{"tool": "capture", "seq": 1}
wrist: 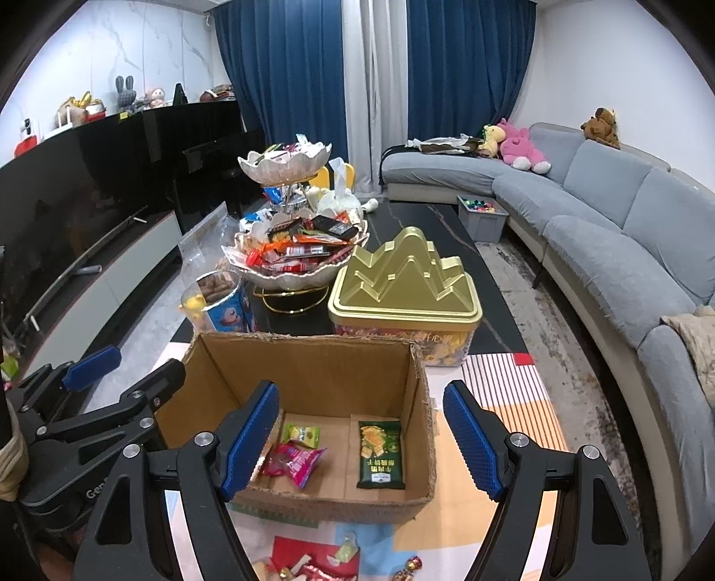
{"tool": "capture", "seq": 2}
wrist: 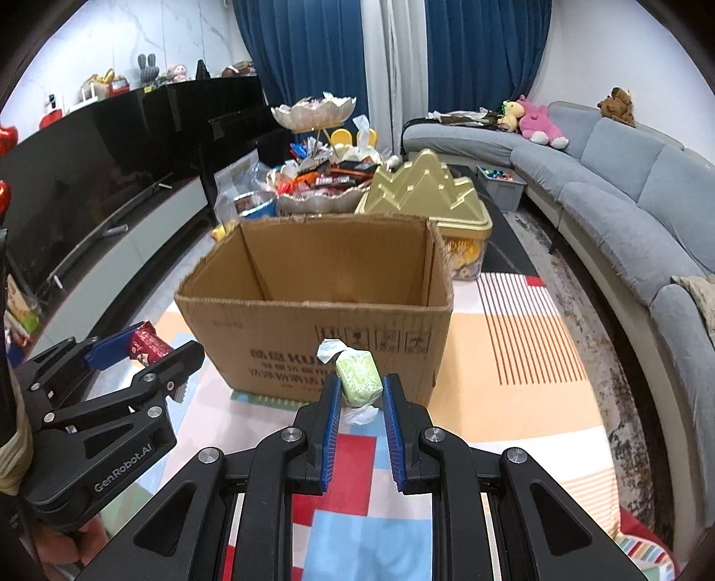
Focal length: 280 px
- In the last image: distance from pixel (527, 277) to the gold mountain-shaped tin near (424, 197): 23.2 cm
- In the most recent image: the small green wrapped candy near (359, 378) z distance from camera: 11.9 cm
